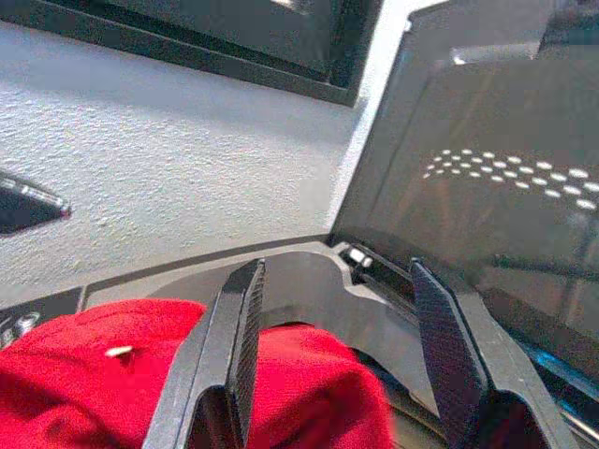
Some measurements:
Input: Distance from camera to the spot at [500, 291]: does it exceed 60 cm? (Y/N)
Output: N.
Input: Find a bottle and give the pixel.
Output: This image doesn't seem to have a bottle in it.
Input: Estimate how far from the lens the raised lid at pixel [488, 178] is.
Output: Approximately 32.8 cm.
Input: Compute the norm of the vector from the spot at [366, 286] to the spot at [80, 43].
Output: Approximately 37.8 cm.
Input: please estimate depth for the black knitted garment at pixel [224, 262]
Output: The camera can't see the black knitted garment from here.
